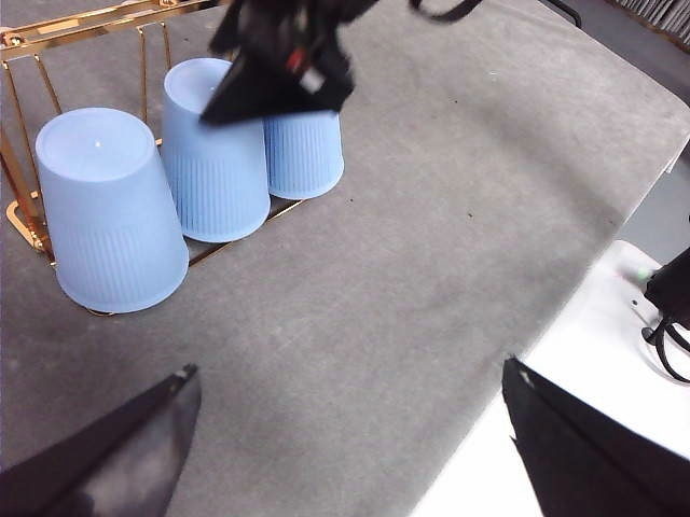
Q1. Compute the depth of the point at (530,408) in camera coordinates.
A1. Roughly 10.3 centimetres.

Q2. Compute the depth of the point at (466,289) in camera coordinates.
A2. Roughly 46.0 centimetres.

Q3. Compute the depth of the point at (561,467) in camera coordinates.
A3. Roughly 9.4 centimetres.

